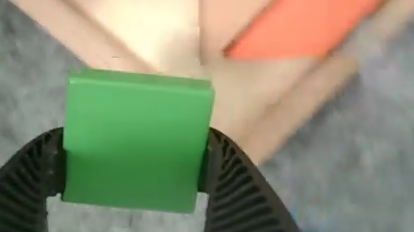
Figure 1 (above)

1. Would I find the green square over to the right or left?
Left
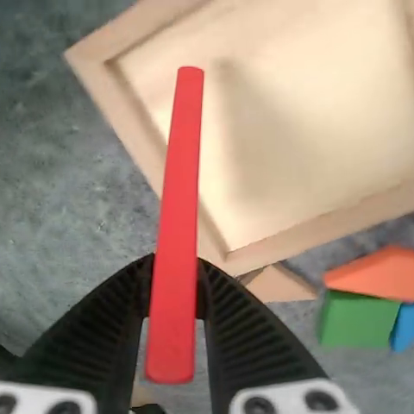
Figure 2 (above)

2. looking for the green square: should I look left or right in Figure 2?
Right
